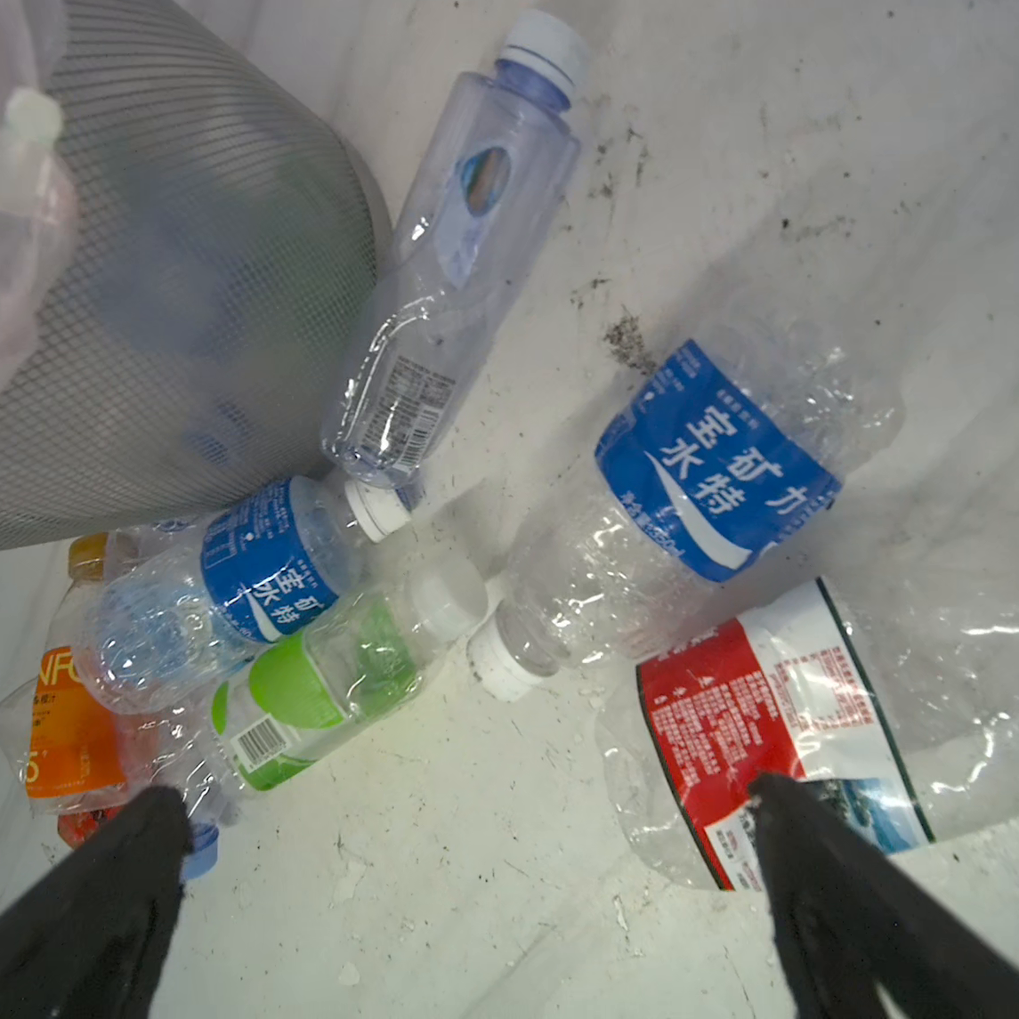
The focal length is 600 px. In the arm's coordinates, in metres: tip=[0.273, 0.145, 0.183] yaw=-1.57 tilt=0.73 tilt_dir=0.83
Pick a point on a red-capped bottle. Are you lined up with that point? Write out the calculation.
Red-capped bottle: pixel (914, 737)
Where the gripper would land if lowered vertically: (691, 603)
Offset right in the image: about 0.067 m
Offset up in the image: about -0.021 m
Image right, in the arm's axes = (cos(yaw), sin(yaw)) = (cos(-1.57), sin(-1.57)) = (0.001, -1.000)
Image up, in the arm's axes = (-sin(yaw), cos(yaw)) = (1.000, 0.001)
Move = offset right * image right + offset up * image up = 0.067 * (0.001, -1.000) + (-0.021) * (1.000, 0.001) = (-0.021, -0.067) m
Goal = tip + move = (0.273, 0.145) + (-0.021, -0.067) = (0.252, 0.078) m
Length of the move = sqrt((-0.021)^2 + (-0.067)^2) = 0.070 m
Lined up (within 0.02 m)? 0.070 >= 0.02, so no
